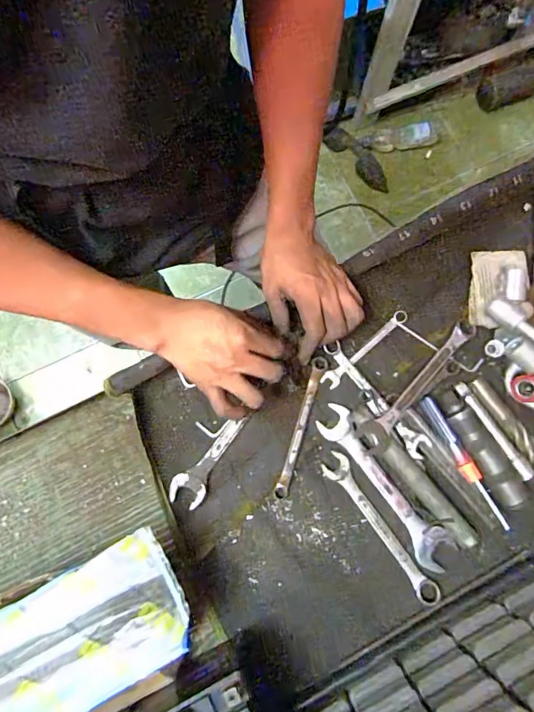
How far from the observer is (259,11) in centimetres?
35.6

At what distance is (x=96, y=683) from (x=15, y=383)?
3.493 feet

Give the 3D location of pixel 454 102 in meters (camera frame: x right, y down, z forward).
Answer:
(0.595, -0.805, 1.397)

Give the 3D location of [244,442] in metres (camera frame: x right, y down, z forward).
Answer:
(-0.025, 0.096, 0.489)

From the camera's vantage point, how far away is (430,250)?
1.701 feet

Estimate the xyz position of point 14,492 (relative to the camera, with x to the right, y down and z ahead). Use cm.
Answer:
(-27.4, 14.9, 47.8)

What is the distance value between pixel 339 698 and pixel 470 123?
5.181 feet

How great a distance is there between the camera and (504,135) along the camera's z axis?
1.413 metres

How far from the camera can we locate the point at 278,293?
483 millimetres

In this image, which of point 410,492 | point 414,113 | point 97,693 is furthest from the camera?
point 414,113

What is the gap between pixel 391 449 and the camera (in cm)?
46.6

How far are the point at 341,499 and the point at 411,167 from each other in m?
1.211

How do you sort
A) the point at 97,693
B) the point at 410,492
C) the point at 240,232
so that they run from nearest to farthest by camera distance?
the point at 97,693
the point at 410,492
the point at 240,232

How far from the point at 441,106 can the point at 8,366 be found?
5.043 feet

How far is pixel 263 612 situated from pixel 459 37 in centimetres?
160.6

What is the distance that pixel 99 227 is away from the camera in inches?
15.72

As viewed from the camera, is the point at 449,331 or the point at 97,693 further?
the point at 449,331

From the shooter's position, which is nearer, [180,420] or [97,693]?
[97,693]

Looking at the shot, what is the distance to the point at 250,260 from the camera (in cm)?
62.4

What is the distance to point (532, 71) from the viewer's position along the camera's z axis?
1.385 m

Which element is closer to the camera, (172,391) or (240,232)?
(172,391)

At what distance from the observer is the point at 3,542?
0.467 metres

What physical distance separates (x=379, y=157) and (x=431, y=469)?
1.160 m
